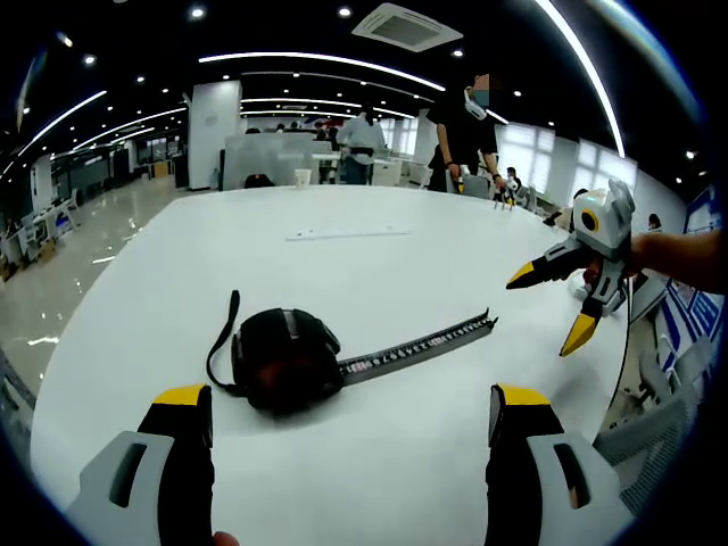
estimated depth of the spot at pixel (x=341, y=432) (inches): 7
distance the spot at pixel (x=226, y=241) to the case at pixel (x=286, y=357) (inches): 17
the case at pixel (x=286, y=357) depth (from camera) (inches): 6
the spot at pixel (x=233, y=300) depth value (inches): 12
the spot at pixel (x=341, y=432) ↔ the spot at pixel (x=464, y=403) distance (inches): 5
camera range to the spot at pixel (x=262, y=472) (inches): 5
